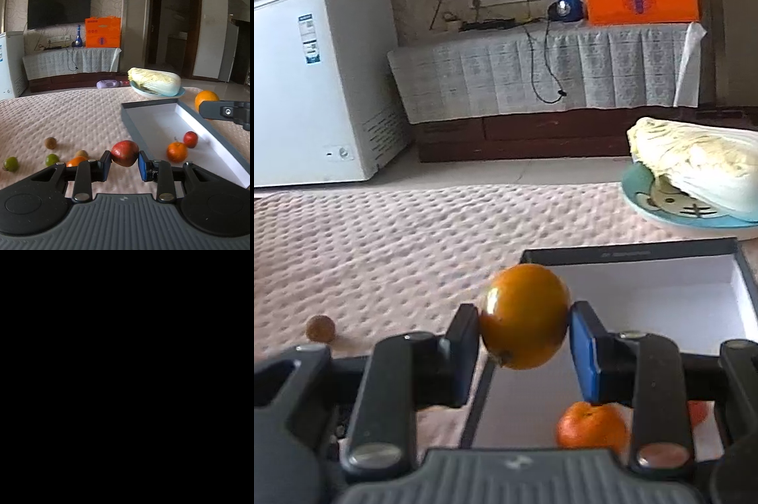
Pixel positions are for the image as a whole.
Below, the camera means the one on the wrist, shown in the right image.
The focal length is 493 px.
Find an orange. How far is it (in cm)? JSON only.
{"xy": [525, 315], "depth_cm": 12.6}
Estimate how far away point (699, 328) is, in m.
0.33
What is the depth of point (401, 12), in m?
2.21
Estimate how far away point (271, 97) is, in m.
1.84
